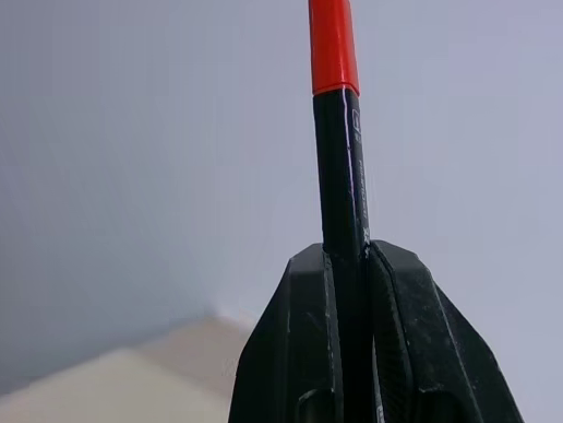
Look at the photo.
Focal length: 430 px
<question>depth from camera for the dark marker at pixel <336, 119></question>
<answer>About 9.9 cm</answer>
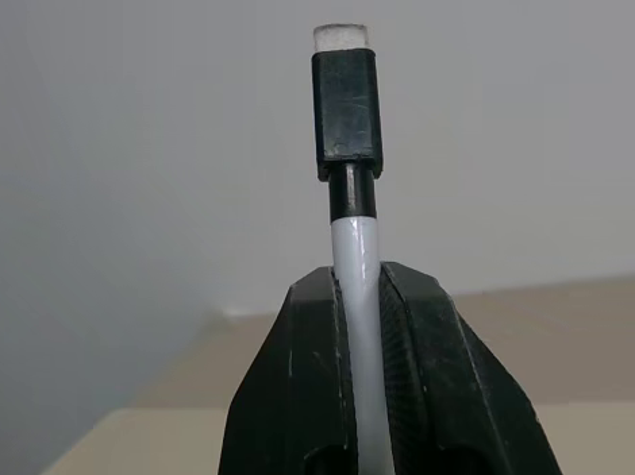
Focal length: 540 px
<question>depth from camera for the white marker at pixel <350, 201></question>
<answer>About 10.2 cm</answer>
